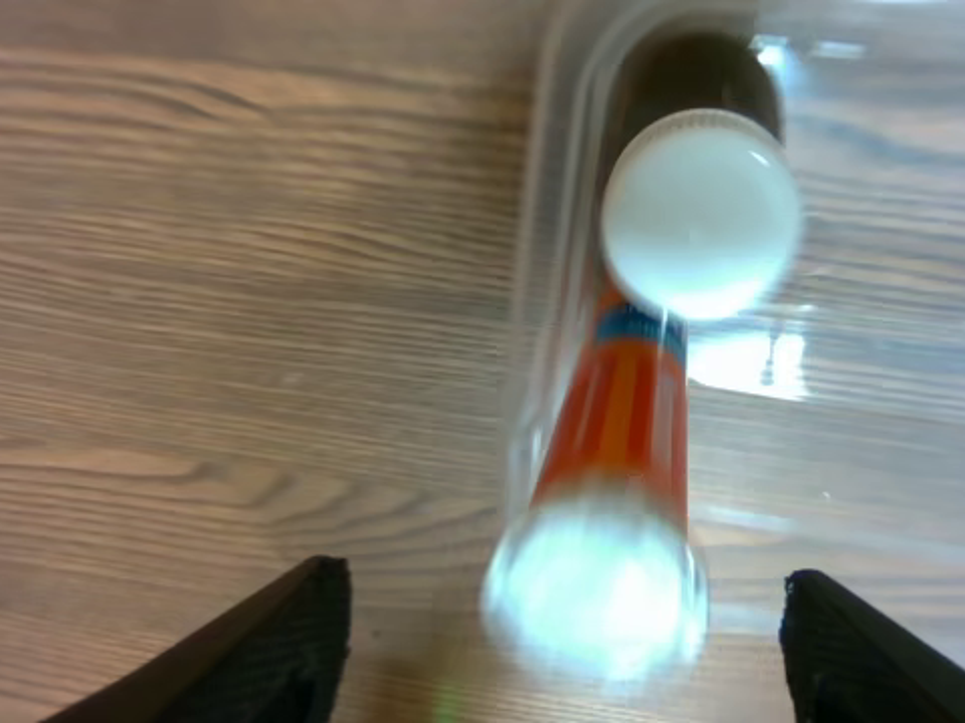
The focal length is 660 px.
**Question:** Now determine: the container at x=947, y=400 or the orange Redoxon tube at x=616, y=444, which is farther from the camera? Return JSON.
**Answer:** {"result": "container"}

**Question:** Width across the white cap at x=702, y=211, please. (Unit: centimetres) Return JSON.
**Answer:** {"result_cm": 2.8}

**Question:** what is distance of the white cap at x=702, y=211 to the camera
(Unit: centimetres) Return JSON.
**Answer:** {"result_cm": 9.3}

